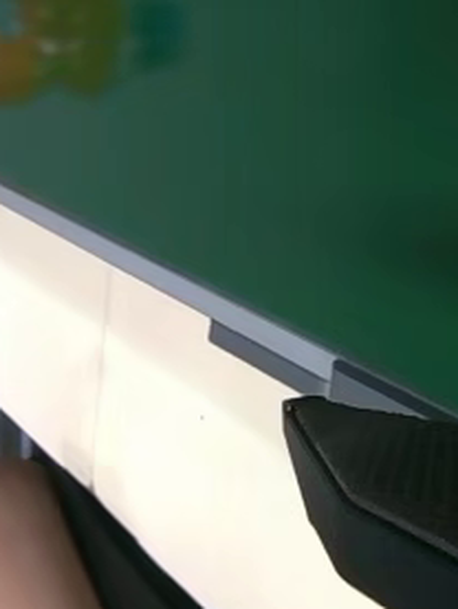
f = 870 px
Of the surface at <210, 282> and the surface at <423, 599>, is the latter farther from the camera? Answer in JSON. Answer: {"answer": false}
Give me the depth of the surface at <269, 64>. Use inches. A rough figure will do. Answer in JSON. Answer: {"answer_in": 6}
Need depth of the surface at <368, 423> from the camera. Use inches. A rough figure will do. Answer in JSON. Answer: {"answer_in": 4}
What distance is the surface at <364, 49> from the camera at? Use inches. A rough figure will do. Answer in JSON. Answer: {"answer_in": 6}
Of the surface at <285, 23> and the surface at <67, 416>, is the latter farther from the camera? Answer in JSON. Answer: {"answer": true}
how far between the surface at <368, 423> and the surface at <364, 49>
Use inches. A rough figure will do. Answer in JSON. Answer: {"answer_in": 3}
